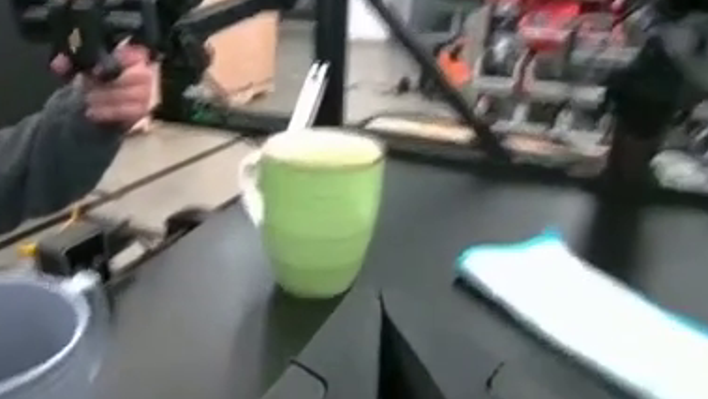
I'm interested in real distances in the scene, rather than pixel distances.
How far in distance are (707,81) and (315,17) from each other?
370mm

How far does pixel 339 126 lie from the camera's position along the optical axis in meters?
0.69

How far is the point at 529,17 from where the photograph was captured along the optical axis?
1760 millimetres

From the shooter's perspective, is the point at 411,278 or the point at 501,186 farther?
the point at 501,186

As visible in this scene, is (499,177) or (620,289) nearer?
(620,289)

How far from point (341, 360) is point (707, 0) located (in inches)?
22.00

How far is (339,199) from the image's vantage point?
1.344 feet

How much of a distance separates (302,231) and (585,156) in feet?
1.46

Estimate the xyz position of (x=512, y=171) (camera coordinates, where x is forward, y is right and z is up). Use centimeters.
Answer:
(74.9, 19.1, 3.4)

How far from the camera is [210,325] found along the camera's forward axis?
41.7cm

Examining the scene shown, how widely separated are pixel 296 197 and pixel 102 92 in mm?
297

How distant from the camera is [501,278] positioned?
47.6 cm

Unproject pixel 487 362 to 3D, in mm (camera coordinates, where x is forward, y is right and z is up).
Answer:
(74, 16, -20)

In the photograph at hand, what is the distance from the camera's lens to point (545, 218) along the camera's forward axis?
24.45 inches

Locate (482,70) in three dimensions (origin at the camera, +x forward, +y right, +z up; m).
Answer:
(1.823, 0.378, 0.384)

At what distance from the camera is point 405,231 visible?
0.58 metres

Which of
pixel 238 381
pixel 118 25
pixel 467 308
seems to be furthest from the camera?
pixel 118 25

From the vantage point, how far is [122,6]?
550 millimetres

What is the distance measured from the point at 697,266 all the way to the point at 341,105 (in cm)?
37.8

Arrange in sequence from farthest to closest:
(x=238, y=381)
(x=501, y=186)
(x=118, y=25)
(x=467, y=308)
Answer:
(x=501, y=186)
(x=118, y=25)
(x=467, y=308)
(x=238, y=381)

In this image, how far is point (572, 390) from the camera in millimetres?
368

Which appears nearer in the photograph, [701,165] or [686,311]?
[686,311]

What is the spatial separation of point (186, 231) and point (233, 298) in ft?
0.45
